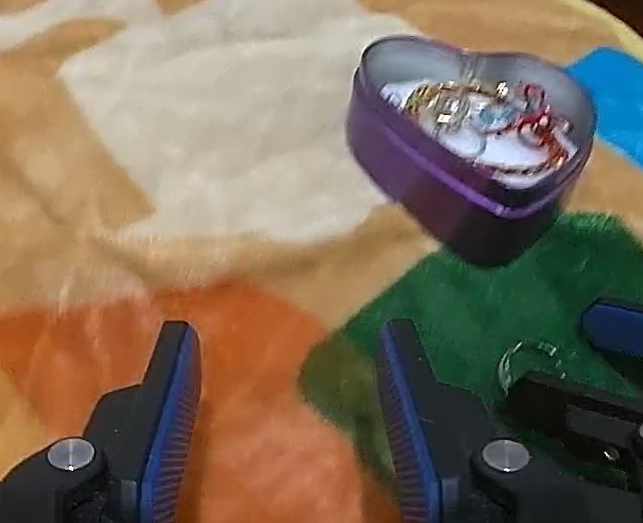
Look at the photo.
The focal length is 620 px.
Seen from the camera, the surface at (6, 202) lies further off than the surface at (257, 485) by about 5.0 centimetres.
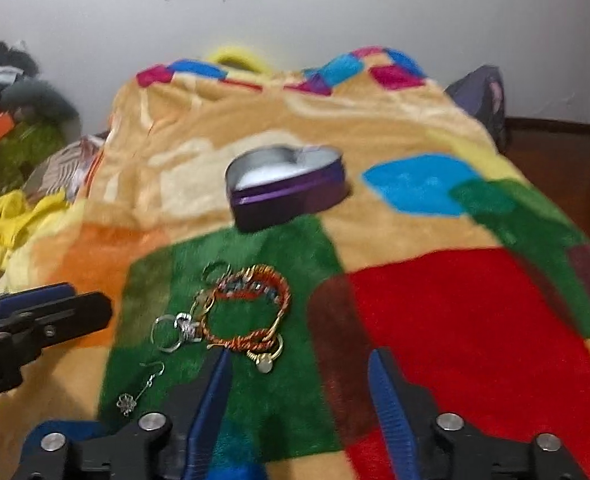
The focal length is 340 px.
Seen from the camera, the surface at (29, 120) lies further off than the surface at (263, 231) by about 105.0 centimetres.
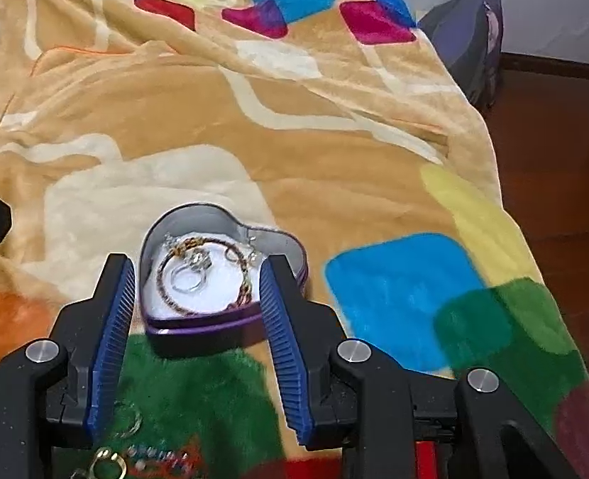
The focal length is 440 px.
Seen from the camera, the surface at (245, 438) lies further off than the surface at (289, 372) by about 11.5 centimetres.
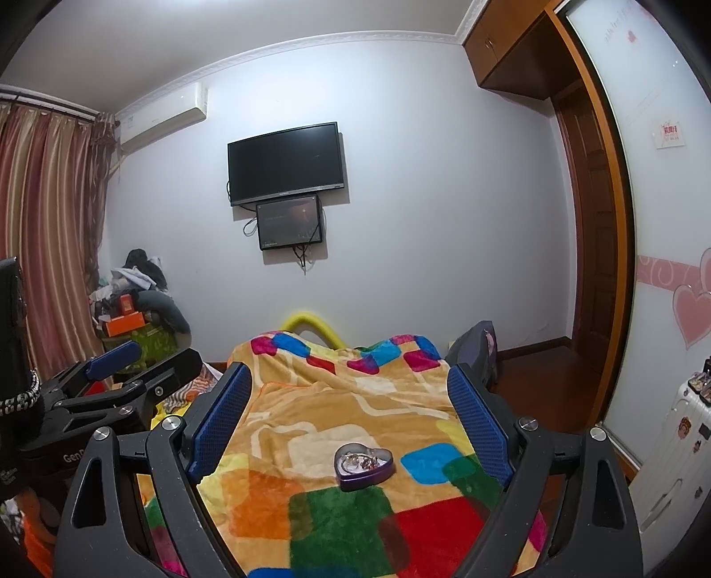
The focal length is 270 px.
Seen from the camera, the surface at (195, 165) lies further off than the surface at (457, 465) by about 121.6 centimetres.
